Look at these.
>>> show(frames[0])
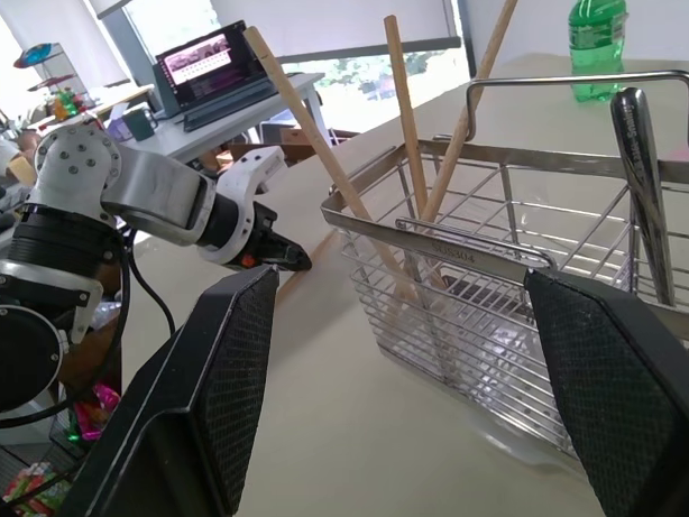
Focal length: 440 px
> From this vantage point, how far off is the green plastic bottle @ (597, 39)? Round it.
56 centimetres
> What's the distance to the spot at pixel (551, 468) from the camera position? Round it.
24 centimetres
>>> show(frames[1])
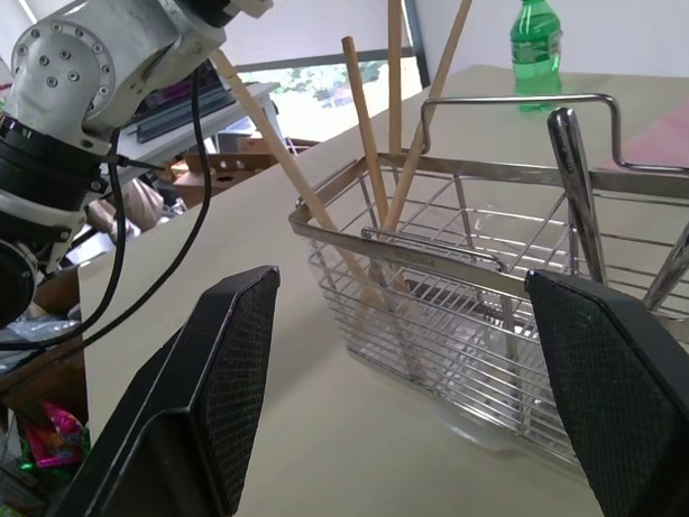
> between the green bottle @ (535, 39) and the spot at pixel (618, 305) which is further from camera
the green bottle @ (535, 39)
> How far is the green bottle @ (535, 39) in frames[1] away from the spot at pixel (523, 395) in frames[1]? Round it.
52 centimetres
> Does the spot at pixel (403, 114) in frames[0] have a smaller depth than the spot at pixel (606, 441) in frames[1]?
no
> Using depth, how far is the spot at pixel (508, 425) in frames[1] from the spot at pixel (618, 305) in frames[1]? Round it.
22 centimetres
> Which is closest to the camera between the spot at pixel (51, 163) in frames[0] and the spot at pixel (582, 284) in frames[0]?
the spot at pixel (582, 284) in frames[0]
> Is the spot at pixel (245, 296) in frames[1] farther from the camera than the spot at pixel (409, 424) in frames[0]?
no
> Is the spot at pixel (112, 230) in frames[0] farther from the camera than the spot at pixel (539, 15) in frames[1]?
no
